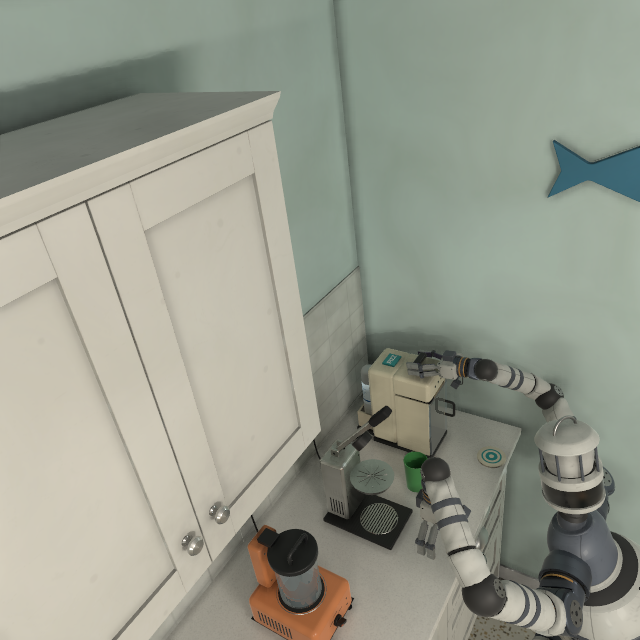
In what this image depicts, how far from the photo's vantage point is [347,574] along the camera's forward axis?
5.359 feet

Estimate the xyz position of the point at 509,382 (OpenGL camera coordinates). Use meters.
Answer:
(0.583, -0.192, -1.743)

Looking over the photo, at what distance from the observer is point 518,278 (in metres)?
1.766

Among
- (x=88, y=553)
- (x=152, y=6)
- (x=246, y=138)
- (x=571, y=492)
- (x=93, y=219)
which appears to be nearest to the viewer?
(x=93, y=219)

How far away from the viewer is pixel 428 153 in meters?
1.715

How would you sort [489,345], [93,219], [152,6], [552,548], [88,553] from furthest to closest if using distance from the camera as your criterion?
[489,345] > [552,548] > [152,6] > [88,553] > [93,219]

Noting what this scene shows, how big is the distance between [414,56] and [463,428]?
126.5 cm

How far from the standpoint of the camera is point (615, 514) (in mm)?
2030

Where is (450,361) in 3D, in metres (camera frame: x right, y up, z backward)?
(0.409, -0.130, -1.773)

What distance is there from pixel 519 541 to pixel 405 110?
1.789 m

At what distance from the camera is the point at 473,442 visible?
2.012 m

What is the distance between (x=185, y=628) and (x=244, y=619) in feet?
0.536

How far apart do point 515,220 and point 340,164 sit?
578mm

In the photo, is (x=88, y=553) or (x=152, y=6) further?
(x=152, y=6)

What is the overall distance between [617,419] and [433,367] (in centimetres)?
63.0

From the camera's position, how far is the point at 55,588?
78.8 centimetres

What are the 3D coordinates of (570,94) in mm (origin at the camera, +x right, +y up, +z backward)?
(635, 571, -1434)

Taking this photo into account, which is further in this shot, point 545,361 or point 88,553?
point 545,361

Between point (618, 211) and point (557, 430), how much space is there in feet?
2.020

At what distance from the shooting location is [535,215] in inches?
64.47

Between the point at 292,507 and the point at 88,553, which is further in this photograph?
the point at 292,507

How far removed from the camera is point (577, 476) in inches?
53.70

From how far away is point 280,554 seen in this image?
4.575 ft
